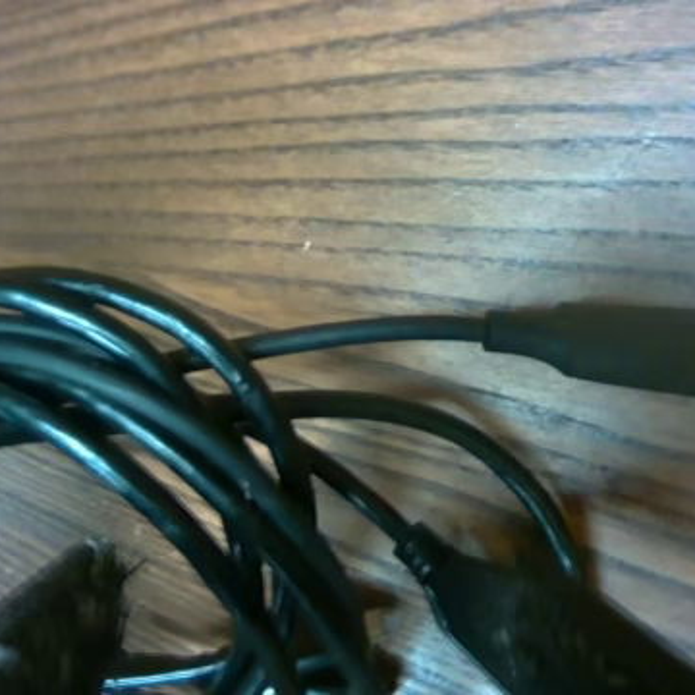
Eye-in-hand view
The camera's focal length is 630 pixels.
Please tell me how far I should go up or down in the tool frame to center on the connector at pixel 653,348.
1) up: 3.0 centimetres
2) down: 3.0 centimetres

1

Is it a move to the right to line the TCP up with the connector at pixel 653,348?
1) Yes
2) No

1

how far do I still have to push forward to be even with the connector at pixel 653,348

1.7 centimetres

